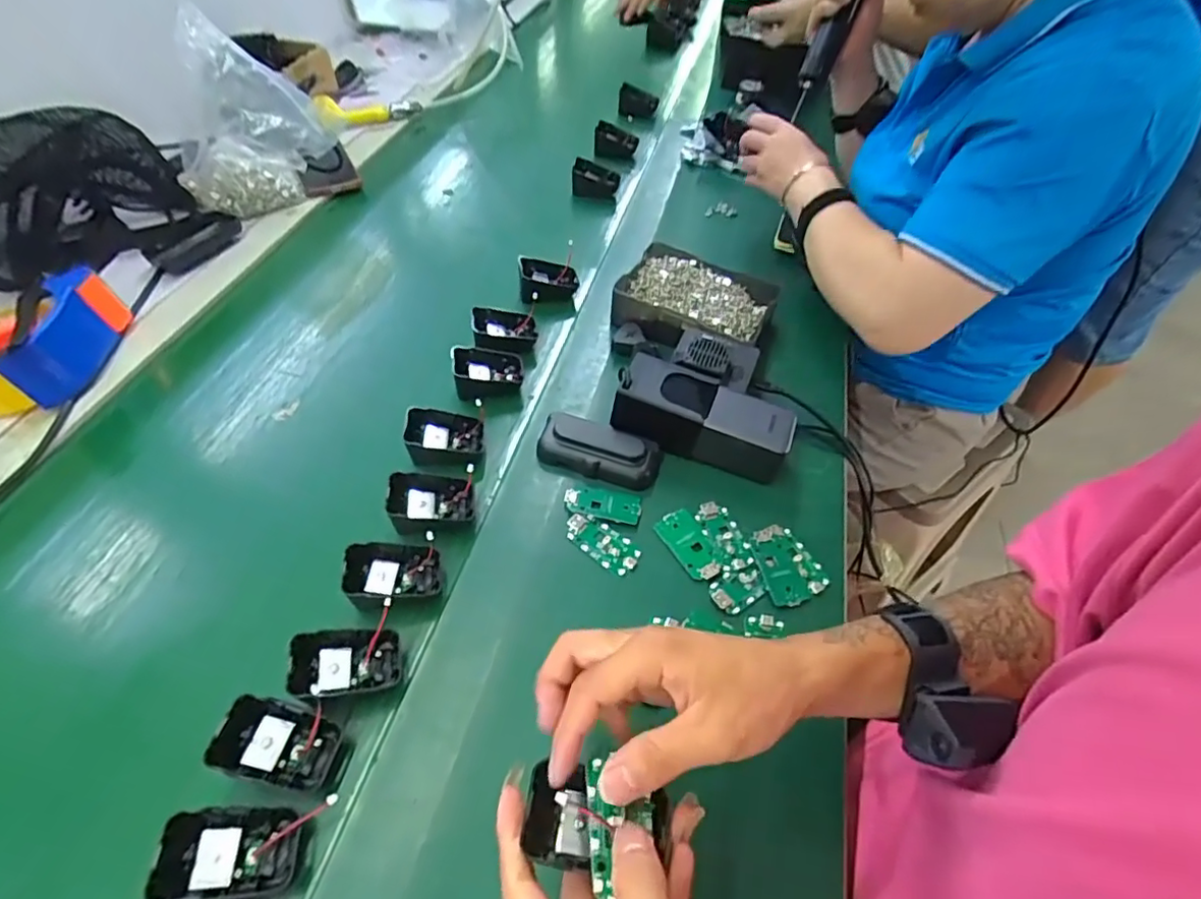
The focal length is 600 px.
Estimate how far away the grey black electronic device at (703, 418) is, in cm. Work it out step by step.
Edge pixels: (618, 388), (788, 453)
Real size ≈ 16.5 cm
Size in pixels = sqrt((788 - 618)^2 + (453 - 388)^2) = 182 px
Distance = focal length * real size / size in pixels = 600 * 16.5 / 182 = 54.4 cm
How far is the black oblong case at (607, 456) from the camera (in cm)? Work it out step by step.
Edge pixels: (540, 434), (659, 470)
Real size ≈ 11.0 cm
Size in pixels = sqrt((659 - 540)^2 + (470 - 434)^2) = 124 px
Distance = focal length * real size / size in pixels = 600 * 11.0 / 124 = 53.2 cm
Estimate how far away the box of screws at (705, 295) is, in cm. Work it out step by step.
Edge pixels: (619, 279), (763, 332)
Real size ≈ 16.8 cm
Size in pixels = sqrt((763 - 619)^2 + (332 - 279)^2) = 153 px
Distance = focal length * real size / size in pixels = 600 * 16.8 / 153 = 65.9 cm
